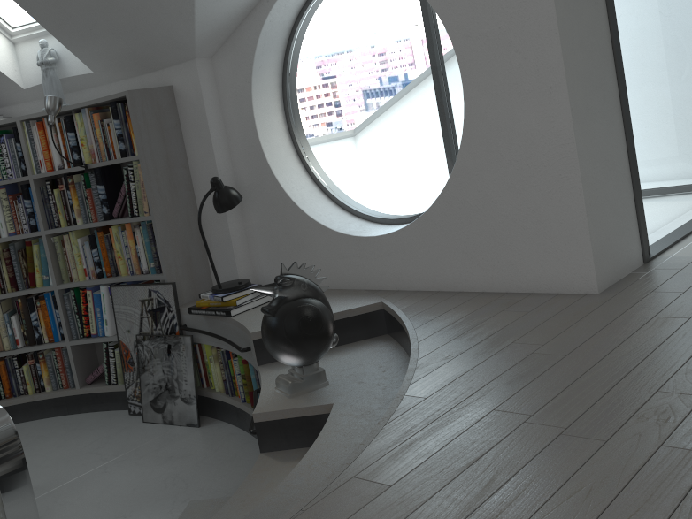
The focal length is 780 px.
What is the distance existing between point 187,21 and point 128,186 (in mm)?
1168

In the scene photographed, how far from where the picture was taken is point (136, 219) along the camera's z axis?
485 cm

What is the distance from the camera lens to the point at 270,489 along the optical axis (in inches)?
117

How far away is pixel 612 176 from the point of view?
365cm

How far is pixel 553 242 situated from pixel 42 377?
3647mm

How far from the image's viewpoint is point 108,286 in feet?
16.8

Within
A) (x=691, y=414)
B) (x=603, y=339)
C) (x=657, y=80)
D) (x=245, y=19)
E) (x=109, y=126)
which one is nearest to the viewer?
(x=691, y=414)

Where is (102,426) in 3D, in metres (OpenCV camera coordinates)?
(-1.57, 1.07, 5.05)

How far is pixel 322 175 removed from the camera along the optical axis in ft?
70.5

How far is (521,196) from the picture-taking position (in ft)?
11.9

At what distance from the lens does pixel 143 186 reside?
15.6 ft

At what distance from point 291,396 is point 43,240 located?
8.58 feet

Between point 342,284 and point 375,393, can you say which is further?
point 342,284

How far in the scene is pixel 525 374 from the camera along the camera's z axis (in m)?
2.71

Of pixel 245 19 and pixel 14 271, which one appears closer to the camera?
pixel 245 19

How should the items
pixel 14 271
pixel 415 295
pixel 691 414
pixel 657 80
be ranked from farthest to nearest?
1. pixel 657 80
2. pixel 14 271
3. pixel 415 295
4. pixel 691 414

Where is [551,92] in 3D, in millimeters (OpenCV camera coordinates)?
(887, -723, 3392)

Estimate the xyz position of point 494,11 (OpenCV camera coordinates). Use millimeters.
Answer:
(661, -1104, 3464)

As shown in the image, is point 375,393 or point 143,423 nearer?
point 375,393

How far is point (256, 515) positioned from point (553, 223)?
1.90 meters

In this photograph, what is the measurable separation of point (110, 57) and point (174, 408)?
87.9 inches

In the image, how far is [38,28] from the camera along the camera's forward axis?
504 centimetres

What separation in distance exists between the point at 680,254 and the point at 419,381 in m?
1.84
